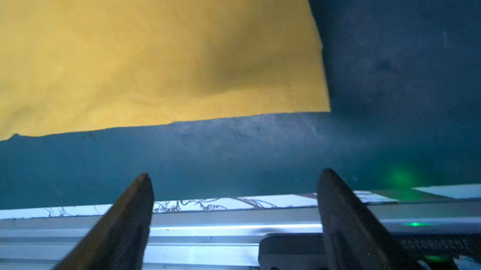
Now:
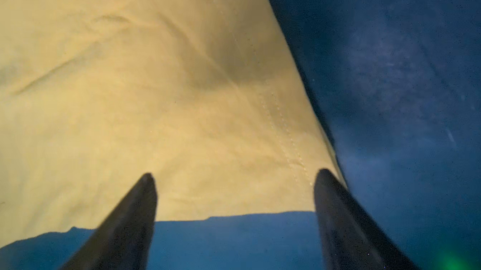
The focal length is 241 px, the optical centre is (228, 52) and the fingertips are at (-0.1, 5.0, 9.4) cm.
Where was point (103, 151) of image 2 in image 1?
[55, 42]
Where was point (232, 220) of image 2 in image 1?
[198, 125]
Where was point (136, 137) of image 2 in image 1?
[97, 25]
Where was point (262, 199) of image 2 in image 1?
[237, 101]
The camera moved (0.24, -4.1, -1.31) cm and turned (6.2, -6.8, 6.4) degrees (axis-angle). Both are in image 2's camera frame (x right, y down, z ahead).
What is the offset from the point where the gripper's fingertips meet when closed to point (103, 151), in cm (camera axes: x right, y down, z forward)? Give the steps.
Match in image 1: (55, 42)
Lens distortion: small, but non-square pixels can throw off triangulation
Depth ≈ 15.7 cm
Right of the camera ≈ -8.1 cm
Down from the camera ≈ 6.0 cm
Offset = (right, down, depth) - fingertips = (-8.1, 6.0, 15.7) - (-0.1, 5.0, 9.4) = (-8.0, 1.0, 6.3) cm
Would the fingertips close on that exact spot? no
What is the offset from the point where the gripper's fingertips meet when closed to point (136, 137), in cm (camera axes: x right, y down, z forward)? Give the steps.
Match in image 1: (97, 25)
Lens distortion: small, but non-square pixels can throw off triangulation
Depth ≈ 14.6 cm
Right of the camera ≈ -5.6 cm
Down from the camera ≈ 4.8 cm
Offset = (right, down, depth) - fingertips = (-5.6, 4.8, 14.6) - (-0.1, 5.0, 9.4) = (-5.5, -0.2, 5.2) cm
Would the fingertips close on that exact spot? no
